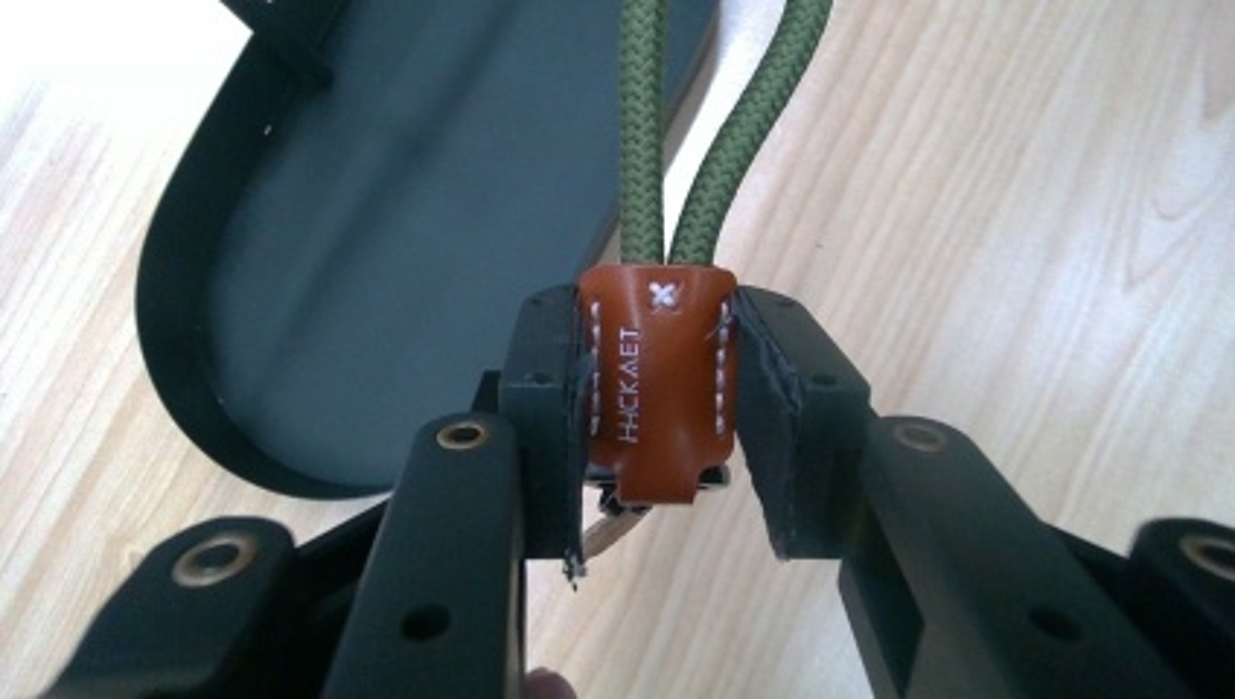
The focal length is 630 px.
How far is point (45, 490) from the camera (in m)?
0.259
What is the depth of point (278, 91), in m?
0.256
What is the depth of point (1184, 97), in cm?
23.8
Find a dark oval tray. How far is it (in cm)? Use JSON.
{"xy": [391, 193], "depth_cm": 25.9}
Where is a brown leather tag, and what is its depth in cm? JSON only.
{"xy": [656, 307], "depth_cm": 9.5}
